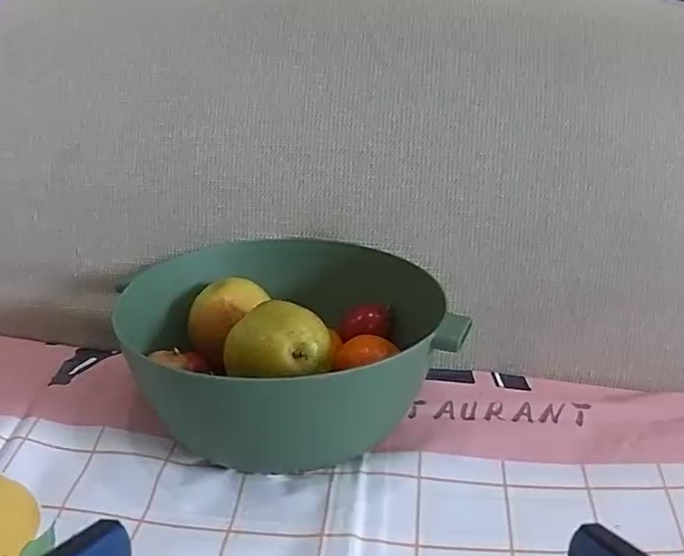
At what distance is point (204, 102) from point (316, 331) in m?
0.206

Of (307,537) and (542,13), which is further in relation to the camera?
(542,13)

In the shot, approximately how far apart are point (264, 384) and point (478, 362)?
223 mm

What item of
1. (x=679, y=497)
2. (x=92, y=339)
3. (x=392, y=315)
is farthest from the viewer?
(x=92, y=339)

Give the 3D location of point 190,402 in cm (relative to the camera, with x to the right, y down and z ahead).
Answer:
(-7.5, 6.0, 32.6)

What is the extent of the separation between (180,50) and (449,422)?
12.85 inches

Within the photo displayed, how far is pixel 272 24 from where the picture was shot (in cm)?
47.4

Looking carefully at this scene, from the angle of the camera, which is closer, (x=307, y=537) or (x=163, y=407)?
(x=307, y=537)

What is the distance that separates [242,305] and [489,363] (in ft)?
0.606

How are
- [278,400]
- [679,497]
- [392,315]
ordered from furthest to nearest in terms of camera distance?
[392,315] → [679,497] → [278,400]

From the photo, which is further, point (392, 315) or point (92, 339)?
point (92, 339)

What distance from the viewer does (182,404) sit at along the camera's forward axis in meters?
0.331

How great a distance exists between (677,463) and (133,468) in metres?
0.322

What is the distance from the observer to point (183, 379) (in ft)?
1.040

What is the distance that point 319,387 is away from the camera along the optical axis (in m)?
0.312

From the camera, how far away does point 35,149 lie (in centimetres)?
49.4

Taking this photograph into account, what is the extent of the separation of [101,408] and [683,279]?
41.5 centimetres

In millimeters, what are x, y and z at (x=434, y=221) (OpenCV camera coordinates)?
(63, -39, 467)

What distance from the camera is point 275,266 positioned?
47.9 centimetres

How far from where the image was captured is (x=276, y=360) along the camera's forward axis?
36.2 cm

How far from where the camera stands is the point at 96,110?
1.594 feet

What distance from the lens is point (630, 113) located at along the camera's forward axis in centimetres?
44.8

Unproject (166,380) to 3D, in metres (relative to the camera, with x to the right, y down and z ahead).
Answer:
(-0.087, 0.049, 0.326)
